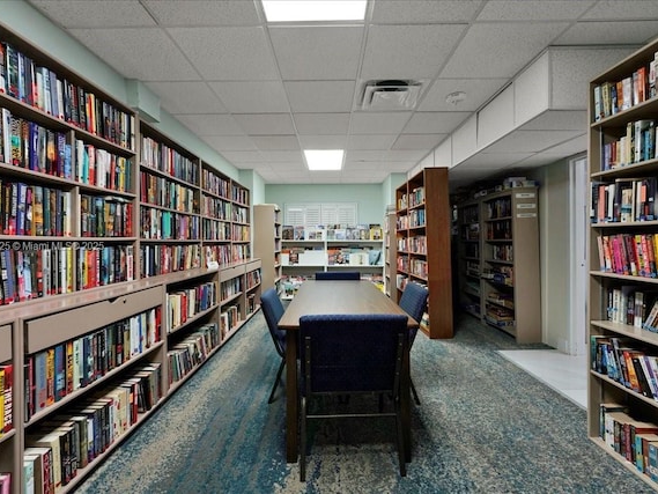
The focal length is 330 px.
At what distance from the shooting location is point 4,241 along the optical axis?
64.6 inches

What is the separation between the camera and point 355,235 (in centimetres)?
700

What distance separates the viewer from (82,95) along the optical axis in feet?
6.66

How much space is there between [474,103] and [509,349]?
2743 millimetres

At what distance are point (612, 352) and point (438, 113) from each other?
8.62 feet

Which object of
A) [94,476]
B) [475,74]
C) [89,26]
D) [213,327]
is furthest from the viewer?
[213,327]

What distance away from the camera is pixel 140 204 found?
102 inches

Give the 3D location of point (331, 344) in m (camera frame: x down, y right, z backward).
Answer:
(0.51, 0.01, -1.73)

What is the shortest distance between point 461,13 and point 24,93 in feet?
7.98

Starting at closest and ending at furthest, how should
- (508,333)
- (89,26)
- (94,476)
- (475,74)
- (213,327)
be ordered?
(94,476) → (89,26) → (475,74) → (213,327) → (508,333)

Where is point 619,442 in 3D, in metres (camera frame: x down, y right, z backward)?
(1.15, 1.71, -1.96)

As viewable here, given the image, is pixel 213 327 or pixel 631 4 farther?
pixel 213 327

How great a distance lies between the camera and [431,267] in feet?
13.9

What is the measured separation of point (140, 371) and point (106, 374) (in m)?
0.45

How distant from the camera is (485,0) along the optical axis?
1.91 meters

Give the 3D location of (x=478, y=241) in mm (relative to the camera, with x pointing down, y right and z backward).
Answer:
(-91, 2343, -5235)

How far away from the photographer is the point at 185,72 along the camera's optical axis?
2685 mm

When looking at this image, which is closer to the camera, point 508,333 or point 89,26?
point 89,26

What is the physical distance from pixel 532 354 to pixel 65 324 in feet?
13.7

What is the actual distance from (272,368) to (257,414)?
856mm

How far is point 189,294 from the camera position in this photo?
3038mm

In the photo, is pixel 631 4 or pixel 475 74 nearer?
pixel 631 4

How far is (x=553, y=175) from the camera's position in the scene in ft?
12.8
